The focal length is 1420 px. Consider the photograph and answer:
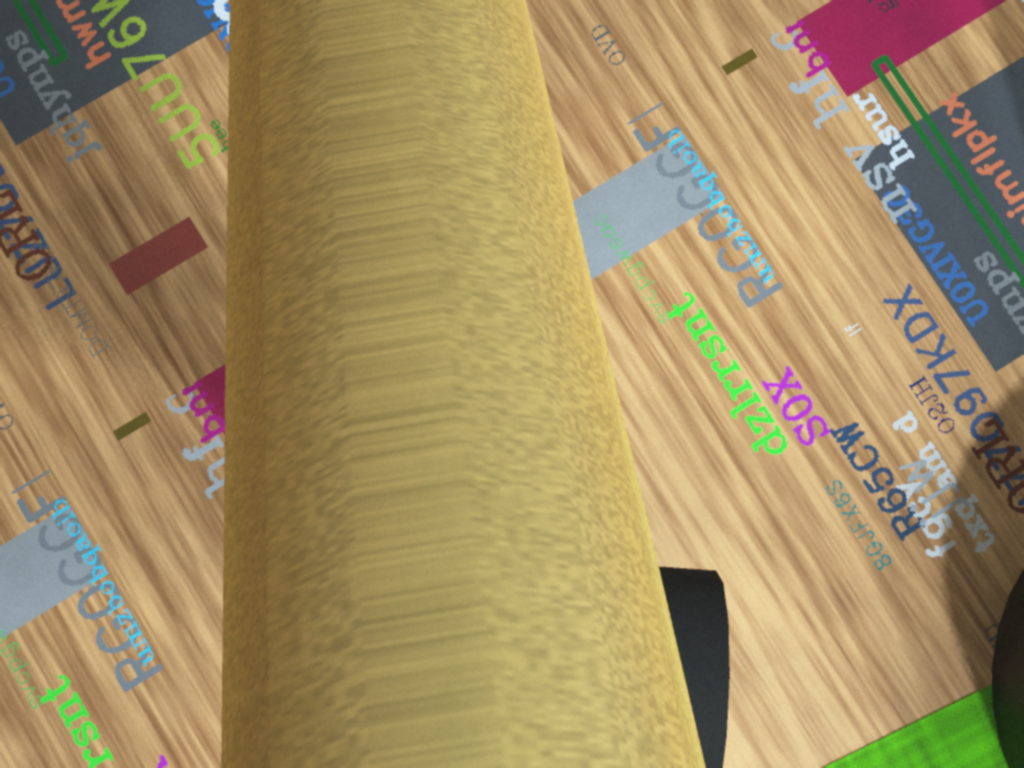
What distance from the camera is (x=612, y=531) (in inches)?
5.76

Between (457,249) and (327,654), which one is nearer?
(327,654)

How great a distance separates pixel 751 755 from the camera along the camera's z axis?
530mm

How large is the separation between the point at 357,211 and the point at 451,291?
0.059 ft

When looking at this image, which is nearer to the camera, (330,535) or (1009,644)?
(330,535)

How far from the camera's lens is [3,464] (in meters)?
0.545

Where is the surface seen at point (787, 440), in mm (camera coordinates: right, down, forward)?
(106, 22, 547)

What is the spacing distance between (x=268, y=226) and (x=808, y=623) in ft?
1.329

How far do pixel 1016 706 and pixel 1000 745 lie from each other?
1.26 inches

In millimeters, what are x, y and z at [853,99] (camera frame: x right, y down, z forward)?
(137, -114, 567)

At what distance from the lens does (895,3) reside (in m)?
0.573

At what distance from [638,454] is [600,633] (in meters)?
0.415

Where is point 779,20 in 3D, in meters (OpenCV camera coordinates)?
(0.108, -0.147, 0.572)

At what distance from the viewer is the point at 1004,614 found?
53.5 centimetres

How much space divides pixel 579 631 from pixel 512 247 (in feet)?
0.174

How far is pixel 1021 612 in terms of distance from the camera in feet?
1.695

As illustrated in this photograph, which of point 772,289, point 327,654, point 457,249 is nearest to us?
point 327,654

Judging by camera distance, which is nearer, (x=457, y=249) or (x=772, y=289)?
(x=457, y=249)

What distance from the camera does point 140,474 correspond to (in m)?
0.545

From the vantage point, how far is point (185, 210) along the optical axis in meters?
0.560

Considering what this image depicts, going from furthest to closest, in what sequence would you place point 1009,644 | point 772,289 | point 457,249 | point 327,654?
point 772,289 → point 1009,644 → point 457,249 → point 327,654

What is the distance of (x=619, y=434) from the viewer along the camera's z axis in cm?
16.4

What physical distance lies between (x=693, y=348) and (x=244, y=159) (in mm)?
377
